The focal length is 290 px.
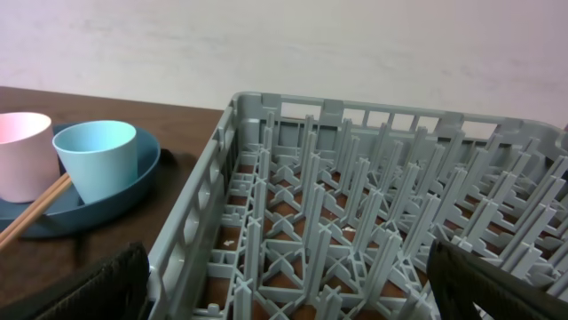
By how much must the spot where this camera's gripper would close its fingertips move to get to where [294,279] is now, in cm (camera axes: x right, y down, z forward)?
(1.2, 7.6, 16.9)

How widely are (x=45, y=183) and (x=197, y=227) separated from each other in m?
0.209

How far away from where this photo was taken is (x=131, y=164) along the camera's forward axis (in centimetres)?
31.2

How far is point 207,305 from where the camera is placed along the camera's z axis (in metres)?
0.247

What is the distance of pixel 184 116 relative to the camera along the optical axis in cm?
56.7

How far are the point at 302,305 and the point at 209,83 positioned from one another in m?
0.465

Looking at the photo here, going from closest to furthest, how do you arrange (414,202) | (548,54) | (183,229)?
(183,229)
(414,202)
(548,54)

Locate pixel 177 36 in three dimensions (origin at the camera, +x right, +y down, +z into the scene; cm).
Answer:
(-19.6, -23.0, 54.2)

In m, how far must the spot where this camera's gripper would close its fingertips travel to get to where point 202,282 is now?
0.185

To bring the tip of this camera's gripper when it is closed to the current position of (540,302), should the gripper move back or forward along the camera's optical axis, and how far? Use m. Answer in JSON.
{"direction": "back", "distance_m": 0.038}

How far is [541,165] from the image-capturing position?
43.2cm

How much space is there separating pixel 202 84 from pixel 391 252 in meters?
0.490

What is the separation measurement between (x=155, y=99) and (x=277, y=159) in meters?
0.329

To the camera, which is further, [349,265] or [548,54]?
[548,54]

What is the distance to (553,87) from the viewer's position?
1.773 feet

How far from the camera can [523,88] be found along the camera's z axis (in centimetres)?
54.5

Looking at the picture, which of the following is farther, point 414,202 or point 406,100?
point 406,100

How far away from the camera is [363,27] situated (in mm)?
511

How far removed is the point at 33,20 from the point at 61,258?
0.519m

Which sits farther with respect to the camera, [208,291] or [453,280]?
[208,291]

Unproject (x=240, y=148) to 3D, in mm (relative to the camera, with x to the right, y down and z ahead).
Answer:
(-62, -16, 441)

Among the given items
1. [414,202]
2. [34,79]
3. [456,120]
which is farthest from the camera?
[34,79]

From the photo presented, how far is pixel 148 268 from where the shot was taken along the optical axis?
0.099 metres

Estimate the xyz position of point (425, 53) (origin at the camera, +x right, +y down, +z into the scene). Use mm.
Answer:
(265, -193, 526)

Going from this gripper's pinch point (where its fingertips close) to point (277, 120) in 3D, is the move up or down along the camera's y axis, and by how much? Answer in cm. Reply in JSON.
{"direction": "up", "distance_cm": 9.3}

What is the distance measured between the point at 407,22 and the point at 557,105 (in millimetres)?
347

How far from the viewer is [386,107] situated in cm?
43.4
